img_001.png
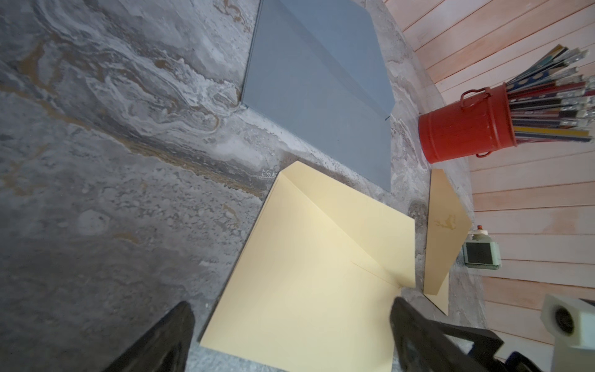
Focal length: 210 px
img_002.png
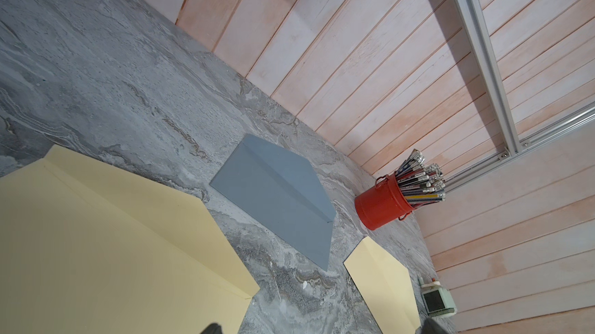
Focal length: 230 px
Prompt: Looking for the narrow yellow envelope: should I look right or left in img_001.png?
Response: right

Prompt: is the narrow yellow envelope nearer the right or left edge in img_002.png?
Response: left

